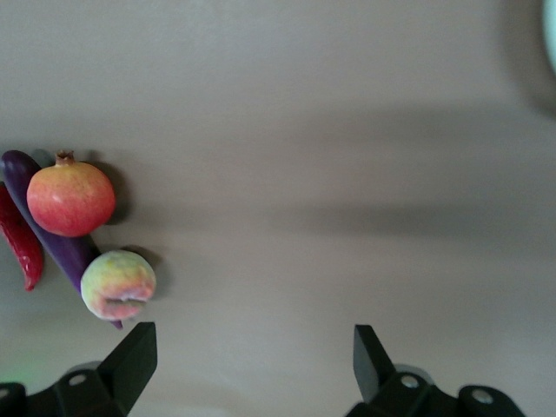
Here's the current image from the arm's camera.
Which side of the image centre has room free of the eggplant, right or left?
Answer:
Right
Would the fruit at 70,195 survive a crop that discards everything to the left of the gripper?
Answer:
No
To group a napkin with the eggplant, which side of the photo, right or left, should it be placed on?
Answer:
Left
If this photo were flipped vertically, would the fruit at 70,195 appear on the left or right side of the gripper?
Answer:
Left
